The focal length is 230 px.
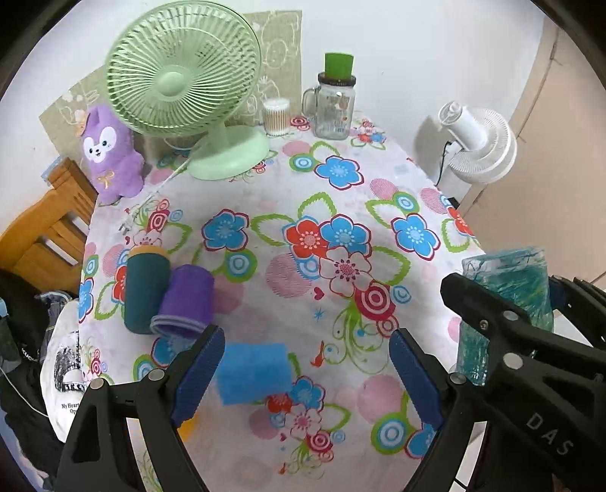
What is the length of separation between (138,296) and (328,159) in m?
0.392

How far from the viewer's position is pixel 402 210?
357mm

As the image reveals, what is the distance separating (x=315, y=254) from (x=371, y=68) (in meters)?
0.528

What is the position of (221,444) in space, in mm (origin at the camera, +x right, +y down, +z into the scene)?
(-100, 214, 201)

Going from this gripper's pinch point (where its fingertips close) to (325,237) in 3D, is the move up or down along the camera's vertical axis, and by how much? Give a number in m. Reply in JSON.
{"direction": "up", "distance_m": 0.073}

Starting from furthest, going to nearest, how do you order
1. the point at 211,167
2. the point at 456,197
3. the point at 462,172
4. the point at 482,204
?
the point at 456,197 > the point at 482,204 > the point at 462,172 > the point at 211,167

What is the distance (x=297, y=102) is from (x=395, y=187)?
323 millimetres

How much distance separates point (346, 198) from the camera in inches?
14.42

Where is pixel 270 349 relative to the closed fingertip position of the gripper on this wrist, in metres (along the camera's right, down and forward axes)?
(-0.033, 0.050, 0.087)

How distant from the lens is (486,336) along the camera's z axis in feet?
0.230

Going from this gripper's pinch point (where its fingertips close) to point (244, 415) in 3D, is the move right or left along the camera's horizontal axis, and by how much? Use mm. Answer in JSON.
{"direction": "left", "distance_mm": 70}

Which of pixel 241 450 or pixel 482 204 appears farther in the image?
pixel 482 204

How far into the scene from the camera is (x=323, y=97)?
0.361 meters

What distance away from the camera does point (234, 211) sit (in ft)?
1.161

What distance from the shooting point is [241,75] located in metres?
0.214

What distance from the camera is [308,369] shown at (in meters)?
0.249

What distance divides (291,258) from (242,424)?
22.4 cm

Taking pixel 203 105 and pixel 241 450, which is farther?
pixel 203 105

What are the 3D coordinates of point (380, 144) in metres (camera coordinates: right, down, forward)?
(0.166, -0.263, 0.447)

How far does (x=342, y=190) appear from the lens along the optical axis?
37.5 cm

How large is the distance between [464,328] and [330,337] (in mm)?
181

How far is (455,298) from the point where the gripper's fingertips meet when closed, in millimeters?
83

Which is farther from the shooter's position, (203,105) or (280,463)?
(203,105)

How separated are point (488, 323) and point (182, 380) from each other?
4.77 inches

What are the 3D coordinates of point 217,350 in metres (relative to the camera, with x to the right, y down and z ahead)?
(-0.043, 0.043, 0.105)

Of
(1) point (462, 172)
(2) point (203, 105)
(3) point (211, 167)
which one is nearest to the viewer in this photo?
(2) point (203, 105)

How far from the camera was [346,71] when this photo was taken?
314 mm
